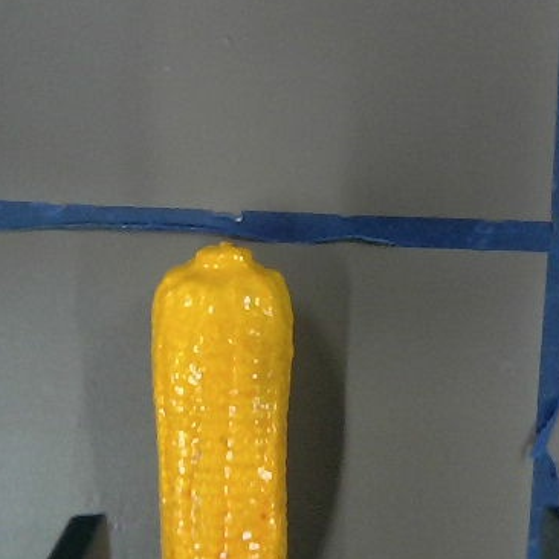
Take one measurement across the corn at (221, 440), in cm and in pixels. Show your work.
Physical size ≈ 3.6 cm
Opposite edges: (158, 440), (286, 440)
Size in the image = 286 - 158 = 128 px
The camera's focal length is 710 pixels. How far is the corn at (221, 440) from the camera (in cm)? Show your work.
Distance from the camera = focal length * physical size / size in the image = 710 * 3.6 / 128 = 20.0 cm
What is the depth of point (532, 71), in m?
0.22
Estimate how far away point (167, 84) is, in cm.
22.2
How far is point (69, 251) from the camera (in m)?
0.23
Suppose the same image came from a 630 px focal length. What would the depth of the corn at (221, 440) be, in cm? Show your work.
Distance from the camera = focal length * physical size / size in the image = 630 * 3.6 / 128 = 17.7 cm
